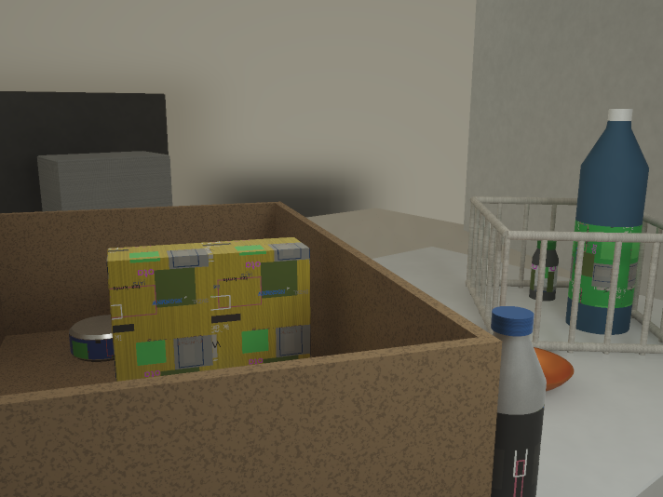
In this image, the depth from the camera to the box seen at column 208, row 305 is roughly 63.3 centimeters.
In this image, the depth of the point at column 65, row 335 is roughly 86.9 centimeters.
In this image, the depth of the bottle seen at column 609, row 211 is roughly 85.3 centimeters.
